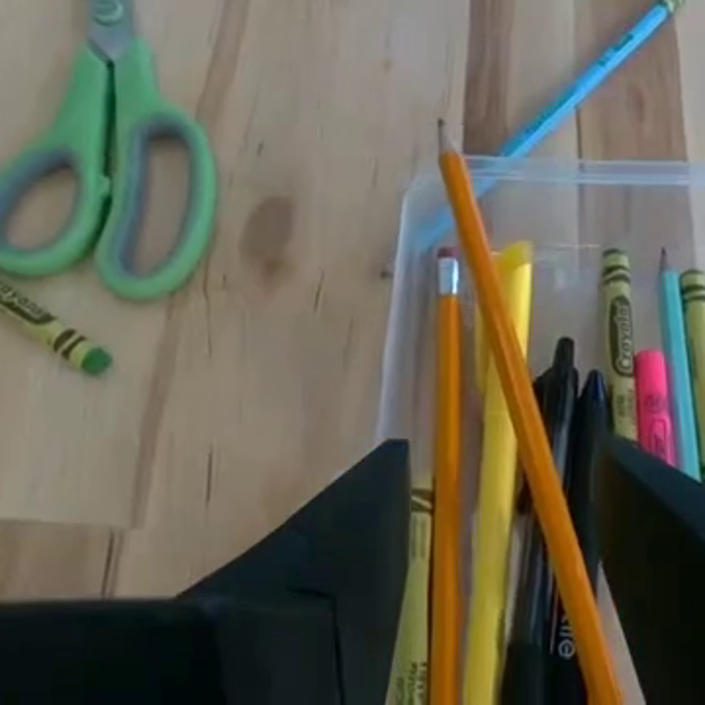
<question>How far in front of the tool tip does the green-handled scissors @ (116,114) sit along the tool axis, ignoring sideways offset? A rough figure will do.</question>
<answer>6 inches</answer>
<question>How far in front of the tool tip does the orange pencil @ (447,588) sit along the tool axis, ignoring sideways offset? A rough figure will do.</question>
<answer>2 inches</answer>
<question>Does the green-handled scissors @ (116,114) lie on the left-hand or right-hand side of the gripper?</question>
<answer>left</answer>
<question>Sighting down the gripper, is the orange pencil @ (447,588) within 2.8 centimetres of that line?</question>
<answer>nope</answer>
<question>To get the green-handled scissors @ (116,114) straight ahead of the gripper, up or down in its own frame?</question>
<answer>up</answer>
